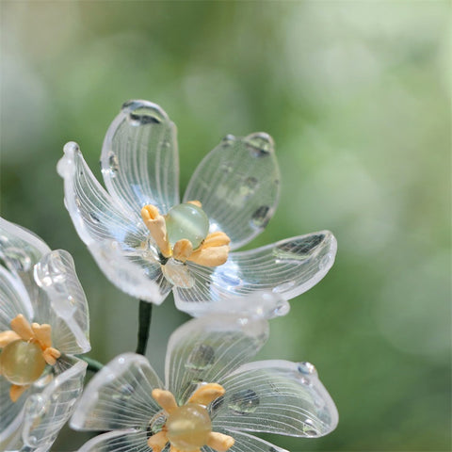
Operator: How long is the translucent petal located at 261,272 at its longest point?
A: 7.9 cm
B: 5.2 cm
C: 2.2 cm
D: 3.4 cm
Robot: C
Operator: The flower jewelry located at 191,225, length end to end?
A: 6.8 cm
B: 3.8 cm
Robot: B
Operator: For this image, determine the depth of the wire stem located at 144,326.
A: 8.3 cm
B: 12.3 cm
Robot: B
